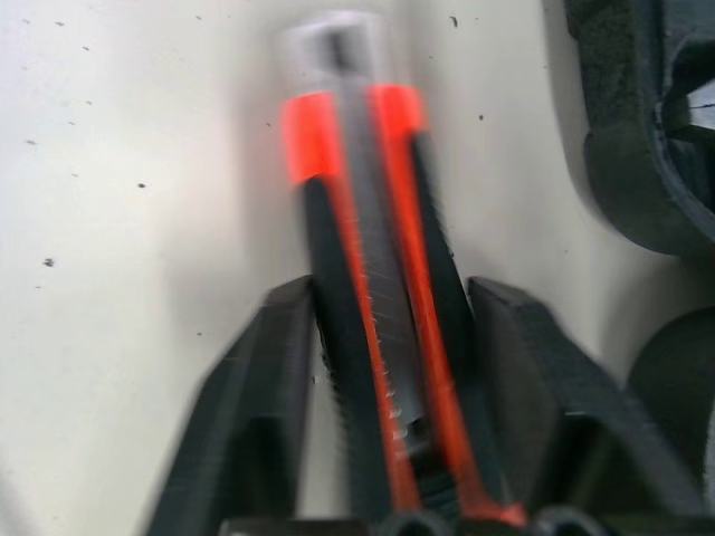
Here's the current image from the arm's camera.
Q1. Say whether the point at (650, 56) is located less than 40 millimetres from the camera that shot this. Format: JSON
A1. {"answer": false}

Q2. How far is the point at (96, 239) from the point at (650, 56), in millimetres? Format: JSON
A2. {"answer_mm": 126}

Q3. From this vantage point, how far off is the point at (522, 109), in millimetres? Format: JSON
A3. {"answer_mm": 112}

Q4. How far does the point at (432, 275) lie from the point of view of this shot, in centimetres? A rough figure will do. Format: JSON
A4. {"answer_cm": 9}

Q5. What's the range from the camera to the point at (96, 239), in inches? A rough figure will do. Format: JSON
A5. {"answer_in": 4}

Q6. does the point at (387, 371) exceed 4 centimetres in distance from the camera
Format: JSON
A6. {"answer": true}

